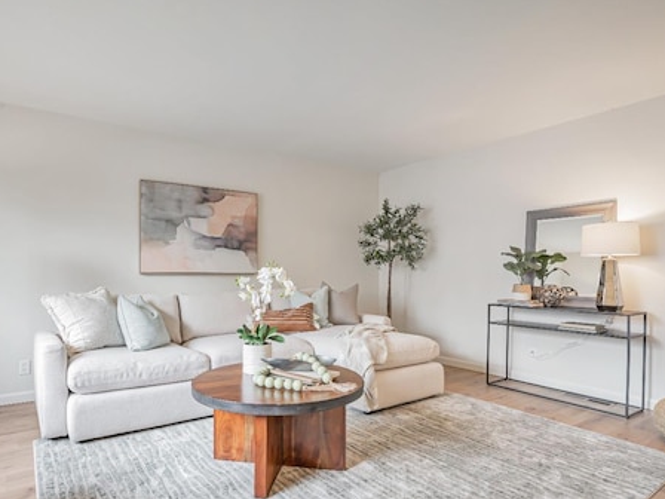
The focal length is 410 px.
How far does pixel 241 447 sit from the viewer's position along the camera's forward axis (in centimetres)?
217

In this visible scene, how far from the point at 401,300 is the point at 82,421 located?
399cm

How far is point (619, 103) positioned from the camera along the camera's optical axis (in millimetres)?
3570

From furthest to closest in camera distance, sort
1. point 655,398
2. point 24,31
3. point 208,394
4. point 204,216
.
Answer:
point 204,216 > point 655,398 > point 24,31 > point 208,394

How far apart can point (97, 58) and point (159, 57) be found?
400 millimetres

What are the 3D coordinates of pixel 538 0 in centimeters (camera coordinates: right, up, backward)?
(102, 123, -219)

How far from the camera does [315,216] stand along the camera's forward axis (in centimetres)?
516

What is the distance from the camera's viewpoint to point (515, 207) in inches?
171

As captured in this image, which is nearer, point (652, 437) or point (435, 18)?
point (435, 18)

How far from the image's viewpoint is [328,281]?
526cm

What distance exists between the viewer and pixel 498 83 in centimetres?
312

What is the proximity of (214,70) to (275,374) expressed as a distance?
6.77ft

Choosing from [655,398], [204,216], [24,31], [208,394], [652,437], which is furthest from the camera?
[204,216]

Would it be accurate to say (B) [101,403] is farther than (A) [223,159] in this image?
No

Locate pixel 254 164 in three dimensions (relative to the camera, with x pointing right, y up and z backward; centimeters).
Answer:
(-90, 96, -465)

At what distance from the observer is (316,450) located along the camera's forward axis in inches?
85.3

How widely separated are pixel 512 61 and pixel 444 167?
224 centimetres

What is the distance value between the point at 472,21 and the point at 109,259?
3.37 m

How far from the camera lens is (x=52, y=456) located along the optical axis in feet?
7.18

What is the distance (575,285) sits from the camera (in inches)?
151

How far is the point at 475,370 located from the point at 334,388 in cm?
304

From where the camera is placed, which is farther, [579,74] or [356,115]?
[356,115]

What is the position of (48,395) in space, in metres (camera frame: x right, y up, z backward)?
(-1.77, -0.91, -2.37)
